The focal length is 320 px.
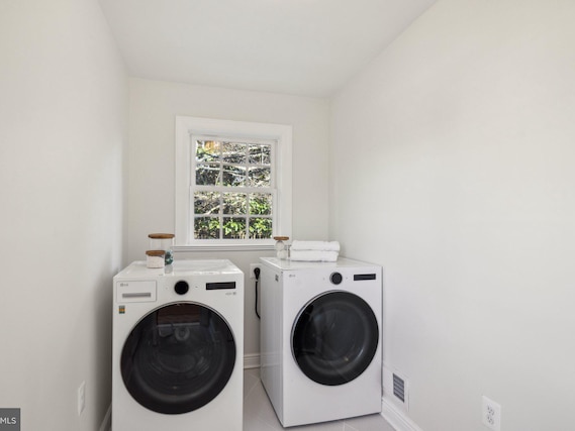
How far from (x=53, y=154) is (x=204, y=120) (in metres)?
1.65

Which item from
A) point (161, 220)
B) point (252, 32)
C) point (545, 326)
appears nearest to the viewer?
point (545, 326)

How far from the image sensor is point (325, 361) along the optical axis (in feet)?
6.71

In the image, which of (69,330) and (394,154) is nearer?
(69,330)

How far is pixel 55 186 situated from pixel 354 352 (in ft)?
6.20

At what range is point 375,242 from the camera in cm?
228

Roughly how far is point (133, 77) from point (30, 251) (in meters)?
2.01

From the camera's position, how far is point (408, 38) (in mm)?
1978

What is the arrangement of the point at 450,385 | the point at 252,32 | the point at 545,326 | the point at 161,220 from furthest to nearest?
the point at 161,220 > the point at 252,32 > the point at 450,385 > the point at 545,326

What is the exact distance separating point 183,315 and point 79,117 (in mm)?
1097

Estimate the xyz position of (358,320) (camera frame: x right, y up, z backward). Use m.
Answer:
(0.46, -0.68, -2.11)

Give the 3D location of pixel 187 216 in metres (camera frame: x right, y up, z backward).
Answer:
(-0.86, -0.01, -2.72)

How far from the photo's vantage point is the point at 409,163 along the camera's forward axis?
76.9 inches

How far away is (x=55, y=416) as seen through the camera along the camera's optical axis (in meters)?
1.20

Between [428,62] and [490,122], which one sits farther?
[428,62]

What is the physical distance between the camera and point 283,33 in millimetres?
2009

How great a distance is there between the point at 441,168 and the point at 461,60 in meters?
0.52

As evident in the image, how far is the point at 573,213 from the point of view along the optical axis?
116cm

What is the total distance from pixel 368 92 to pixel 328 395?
6.93 feet

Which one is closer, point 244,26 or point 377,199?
point 244,26

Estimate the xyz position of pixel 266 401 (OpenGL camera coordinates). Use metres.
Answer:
(-0.15, -1.32, -2.28)

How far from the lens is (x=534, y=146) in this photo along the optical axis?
1.28 m

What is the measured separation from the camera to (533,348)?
4.20 ft
